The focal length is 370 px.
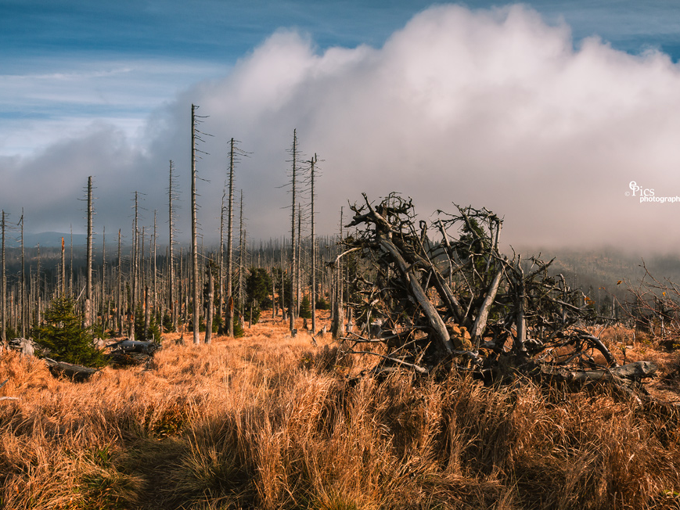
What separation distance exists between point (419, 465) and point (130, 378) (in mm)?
9066

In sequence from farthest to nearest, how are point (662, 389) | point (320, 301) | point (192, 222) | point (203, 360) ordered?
point (320, 301) → point (192, 222) → point (203, 360) → point (662, 389)

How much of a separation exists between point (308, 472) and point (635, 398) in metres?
3.16

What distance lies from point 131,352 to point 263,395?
41.0 feet

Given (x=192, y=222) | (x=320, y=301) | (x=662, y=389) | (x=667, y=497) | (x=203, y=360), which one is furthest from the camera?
(x=320, y=301)

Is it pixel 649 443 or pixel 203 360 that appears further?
pixel 203 360

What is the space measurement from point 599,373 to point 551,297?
3.51ft

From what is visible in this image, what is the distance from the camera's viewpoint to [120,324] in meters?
41.8

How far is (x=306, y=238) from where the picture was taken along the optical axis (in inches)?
1232

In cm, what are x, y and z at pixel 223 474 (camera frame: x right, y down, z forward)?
(-97, 182, 306)

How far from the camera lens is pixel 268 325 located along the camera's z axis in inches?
1760

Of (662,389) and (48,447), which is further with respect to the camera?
(662,389)

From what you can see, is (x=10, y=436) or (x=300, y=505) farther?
(x=10, y=436)

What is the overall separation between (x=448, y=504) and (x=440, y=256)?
3.49 meters

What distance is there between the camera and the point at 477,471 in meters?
3.29

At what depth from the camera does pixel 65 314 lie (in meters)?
12.5

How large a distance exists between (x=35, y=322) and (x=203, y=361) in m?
51.9

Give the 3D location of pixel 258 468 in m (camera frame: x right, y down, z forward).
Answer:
(-0.62, 1.62, 2.81)

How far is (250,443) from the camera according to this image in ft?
10.1

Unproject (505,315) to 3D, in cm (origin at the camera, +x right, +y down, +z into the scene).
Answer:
(221, 82, 506)

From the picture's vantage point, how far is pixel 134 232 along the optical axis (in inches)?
1548

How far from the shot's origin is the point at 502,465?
3.26 meters

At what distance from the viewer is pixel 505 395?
12.1ft
